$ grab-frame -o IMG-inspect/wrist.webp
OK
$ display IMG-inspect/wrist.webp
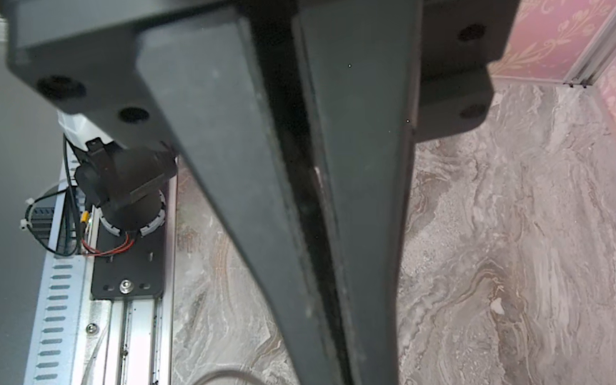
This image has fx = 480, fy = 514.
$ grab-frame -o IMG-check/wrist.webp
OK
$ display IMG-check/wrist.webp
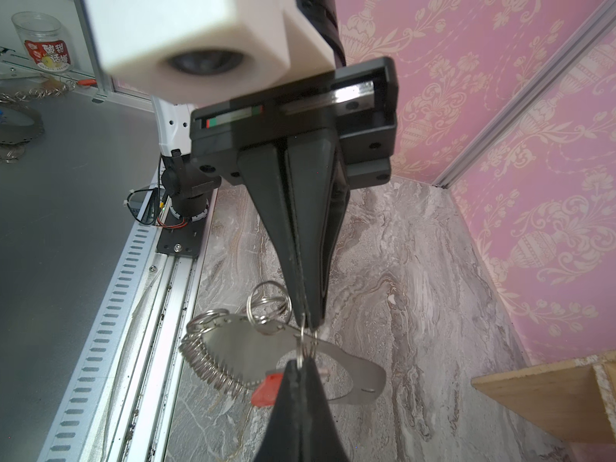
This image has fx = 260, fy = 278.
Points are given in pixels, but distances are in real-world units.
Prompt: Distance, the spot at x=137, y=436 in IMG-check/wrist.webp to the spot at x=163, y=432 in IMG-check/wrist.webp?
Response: ~30 millimeters

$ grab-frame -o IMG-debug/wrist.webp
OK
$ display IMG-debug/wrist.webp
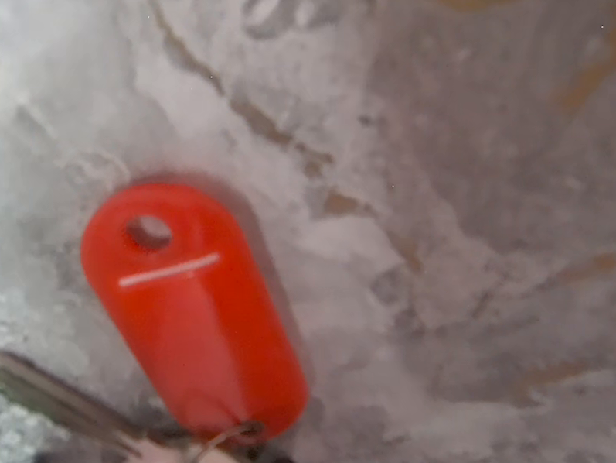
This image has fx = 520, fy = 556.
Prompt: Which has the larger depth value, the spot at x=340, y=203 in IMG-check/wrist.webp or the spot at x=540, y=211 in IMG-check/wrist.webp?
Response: the spot at x=540, y=211 in IMG-check/wrist.webp

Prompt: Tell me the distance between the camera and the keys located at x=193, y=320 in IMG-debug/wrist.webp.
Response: ~71 millimeters

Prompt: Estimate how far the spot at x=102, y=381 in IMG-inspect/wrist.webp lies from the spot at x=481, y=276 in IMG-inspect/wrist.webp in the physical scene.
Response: ~448 millimeters

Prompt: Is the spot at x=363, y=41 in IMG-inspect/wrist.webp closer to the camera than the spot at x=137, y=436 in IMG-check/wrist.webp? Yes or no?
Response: yes

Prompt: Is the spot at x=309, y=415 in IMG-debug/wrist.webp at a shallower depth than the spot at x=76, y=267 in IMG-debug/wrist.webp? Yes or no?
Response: no

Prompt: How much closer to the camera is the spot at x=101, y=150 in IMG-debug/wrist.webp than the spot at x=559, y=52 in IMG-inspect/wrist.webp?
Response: 805 millimeters

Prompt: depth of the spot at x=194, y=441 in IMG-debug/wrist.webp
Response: ~88 millimeters

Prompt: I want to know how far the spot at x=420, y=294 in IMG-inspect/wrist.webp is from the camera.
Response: ~577 millimeters

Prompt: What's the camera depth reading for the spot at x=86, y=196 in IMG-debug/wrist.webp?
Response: ~61 millimeters

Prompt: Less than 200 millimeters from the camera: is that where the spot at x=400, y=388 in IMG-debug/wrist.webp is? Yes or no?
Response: yes

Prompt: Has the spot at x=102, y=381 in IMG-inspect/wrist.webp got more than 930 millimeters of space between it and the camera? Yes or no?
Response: no

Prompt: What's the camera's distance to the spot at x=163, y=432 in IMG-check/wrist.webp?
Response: ~332 millimeters

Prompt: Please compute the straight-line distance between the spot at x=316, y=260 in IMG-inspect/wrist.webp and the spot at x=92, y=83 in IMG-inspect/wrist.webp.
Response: ~53 millimeters

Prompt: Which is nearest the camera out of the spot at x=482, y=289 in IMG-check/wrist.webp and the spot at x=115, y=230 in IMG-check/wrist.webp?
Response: the spot at x=115, y=230 in IMG-check/wrist.webp

